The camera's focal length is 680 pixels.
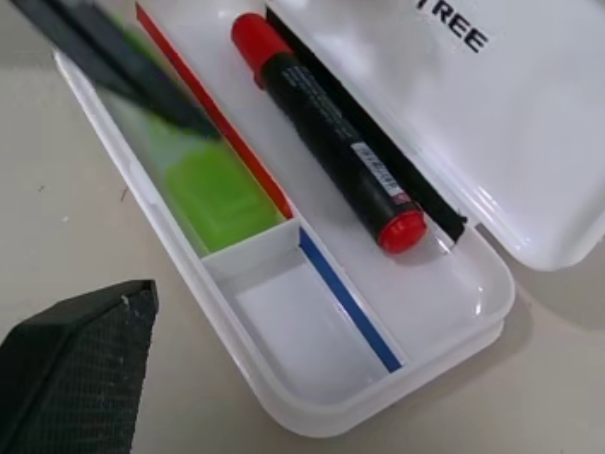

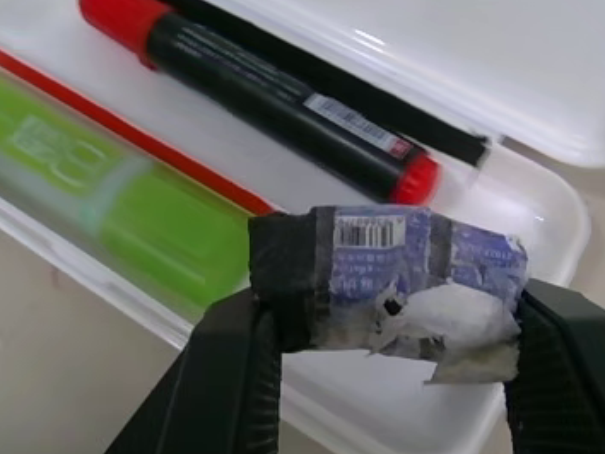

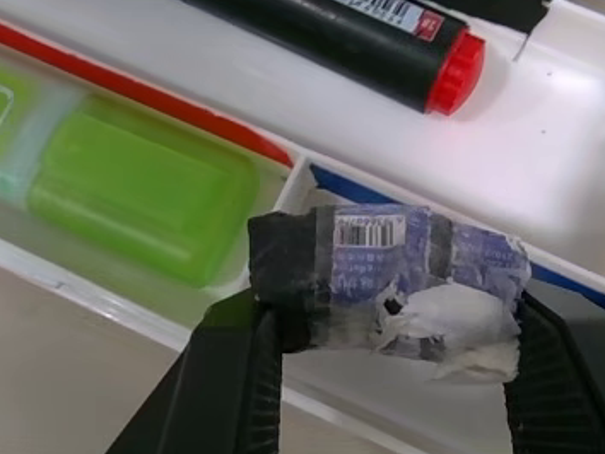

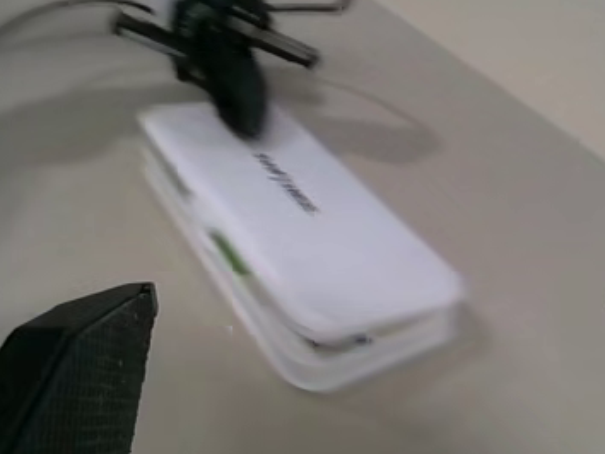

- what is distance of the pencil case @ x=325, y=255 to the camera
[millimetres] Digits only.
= 306
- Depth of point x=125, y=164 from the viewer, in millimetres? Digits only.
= 404
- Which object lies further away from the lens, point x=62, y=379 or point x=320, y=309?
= point x=320, y=309
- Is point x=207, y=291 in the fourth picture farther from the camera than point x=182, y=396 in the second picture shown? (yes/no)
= yes
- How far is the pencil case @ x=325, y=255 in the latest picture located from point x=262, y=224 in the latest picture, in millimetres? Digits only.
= 36
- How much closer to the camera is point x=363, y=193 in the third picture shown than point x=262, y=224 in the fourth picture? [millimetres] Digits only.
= 198
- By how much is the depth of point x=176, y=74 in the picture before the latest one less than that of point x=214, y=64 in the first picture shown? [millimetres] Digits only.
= 137
